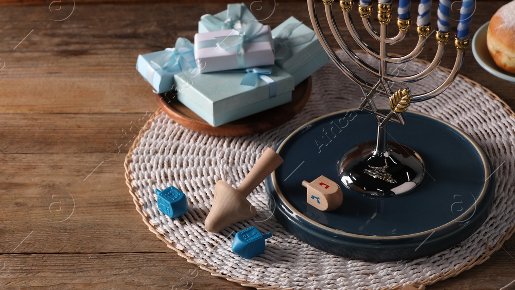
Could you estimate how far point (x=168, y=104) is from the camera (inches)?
45.7

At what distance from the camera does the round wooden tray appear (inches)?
44.5

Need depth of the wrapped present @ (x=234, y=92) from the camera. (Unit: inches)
43.9

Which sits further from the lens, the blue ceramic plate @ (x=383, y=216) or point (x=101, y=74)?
point (x=101, y=74)

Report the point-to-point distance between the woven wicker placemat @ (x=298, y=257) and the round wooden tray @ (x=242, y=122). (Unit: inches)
7.6

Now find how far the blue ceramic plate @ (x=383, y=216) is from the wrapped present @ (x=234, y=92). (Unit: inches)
8.4

